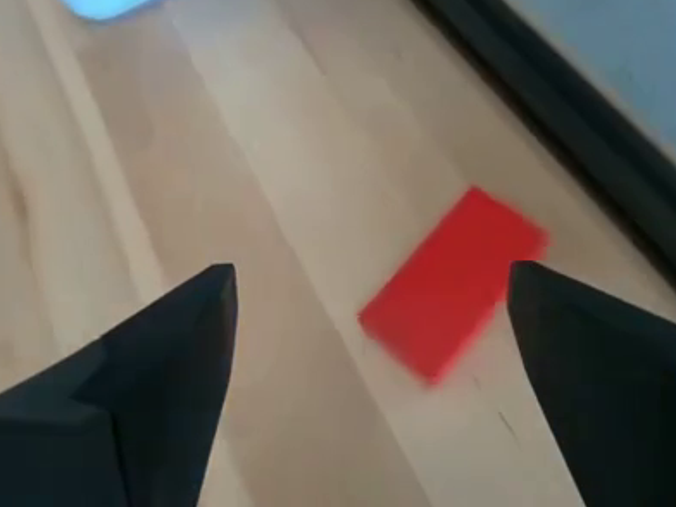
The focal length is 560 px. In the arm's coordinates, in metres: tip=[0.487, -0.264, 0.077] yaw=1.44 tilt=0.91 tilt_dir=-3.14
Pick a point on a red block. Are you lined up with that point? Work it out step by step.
Red block: pixel (456, 307)
Spot straight below the gripper: (404, 385)
Error right in the picture ≈ 0.019 m
Error up in the picture ≈ 0.020 m
Picture right, in the arm's axes = (cos(yaw), sin(yaw)) = (cos(1.44), sin(1.44)) = (0.130, 0.991)
Picture up, in the arm's axes = (-sin(yaw), cos(yaw)) = (-0.991, 0.130)
Move = error right * picture right + error up * picture up = 0.019 * (0.130, 0.991) + 0.020 * (-0.991, 0.130) = (-0.017, 0.021) m
New position = tip + move = (0.487, -0.264) + (-0.017, 0.021) = (0.470, -0.243) m
Length of the move = sqrt((-0.017)^2 + 0.021^2) = 0.027 m
Lined up (within 0.02 m)? 0.027 >= 0.02, so no
